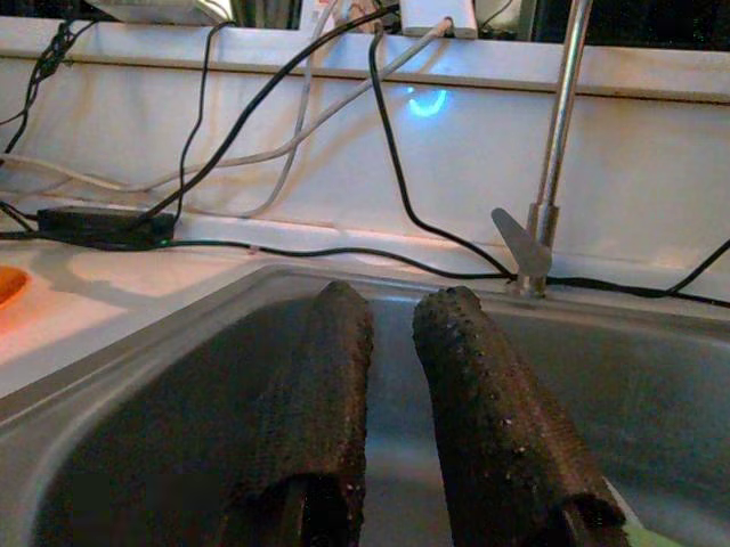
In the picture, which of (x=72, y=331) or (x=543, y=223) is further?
(x=543, y=223)

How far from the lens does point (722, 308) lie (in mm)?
477

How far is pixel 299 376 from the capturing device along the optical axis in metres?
0.067

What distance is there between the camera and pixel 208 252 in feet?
1.724

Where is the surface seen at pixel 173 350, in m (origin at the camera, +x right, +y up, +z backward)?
(-0.117, -0.050, -0.276)

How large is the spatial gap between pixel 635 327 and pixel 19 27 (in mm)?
752

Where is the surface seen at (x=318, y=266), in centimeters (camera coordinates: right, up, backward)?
(-5.3, 0.2, -51.0)

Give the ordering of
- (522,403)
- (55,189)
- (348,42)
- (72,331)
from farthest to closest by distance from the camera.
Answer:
(55,189), (348,42), (72,331), (522,403)

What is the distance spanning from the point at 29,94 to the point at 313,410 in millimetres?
679

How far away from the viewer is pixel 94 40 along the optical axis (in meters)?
0.525

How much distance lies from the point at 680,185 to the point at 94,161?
2.256ft

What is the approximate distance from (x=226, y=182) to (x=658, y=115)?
482mm

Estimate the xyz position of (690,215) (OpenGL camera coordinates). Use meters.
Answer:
(0.347, 0.055, -0.483)

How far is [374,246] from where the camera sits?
0.533 meters

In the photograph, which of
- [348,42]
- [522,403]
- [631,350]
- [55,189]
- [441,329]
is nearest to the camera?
[522,403]

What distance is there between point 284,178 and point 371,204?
0.346 feet

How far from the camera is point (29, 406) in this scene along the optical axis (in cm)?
19.5

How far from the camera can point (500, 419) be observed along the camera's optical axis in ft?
0.206

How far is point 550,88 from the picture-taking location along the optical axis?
1.506 ft

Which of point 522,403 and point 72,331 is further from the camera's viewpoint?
point 72,331

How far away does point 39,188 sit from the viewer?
1.937ft

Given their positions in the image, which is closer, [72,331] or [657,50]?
[72,331]
